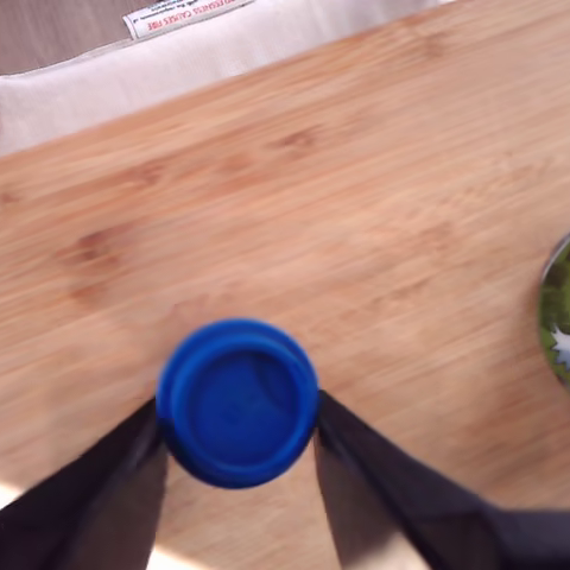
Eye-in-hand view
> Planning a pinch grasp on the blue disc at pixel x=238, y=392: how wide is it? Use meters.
0.036
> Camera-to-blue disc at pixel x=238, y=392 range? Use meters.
0.119
